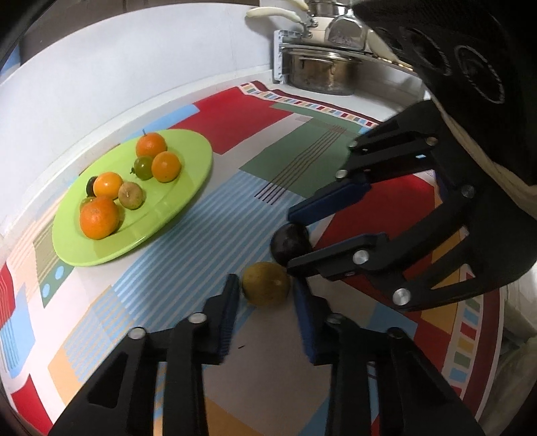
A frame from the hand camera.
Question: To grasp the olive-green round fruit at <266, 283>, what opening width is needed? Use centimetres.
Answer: 2.7 cm

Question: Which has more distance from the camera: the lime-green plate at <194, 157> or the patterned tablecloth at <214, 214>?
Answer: the lime-green plate

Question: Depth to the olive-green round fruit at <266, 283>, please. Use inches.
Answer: 4.1 in

